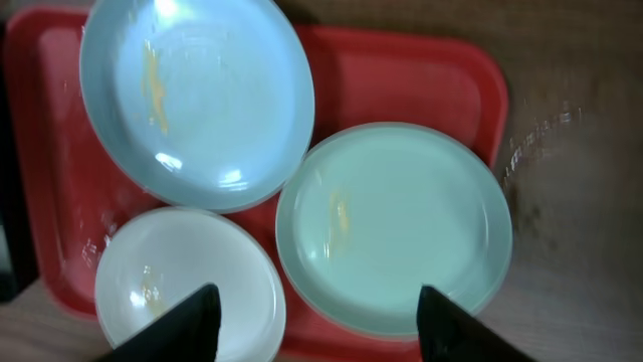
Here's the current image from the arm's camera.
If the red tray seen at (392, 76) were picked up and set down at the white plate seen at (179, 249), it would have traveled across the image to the left.
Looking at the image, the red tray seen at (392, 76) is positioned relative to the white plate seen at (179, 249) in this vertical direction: up.
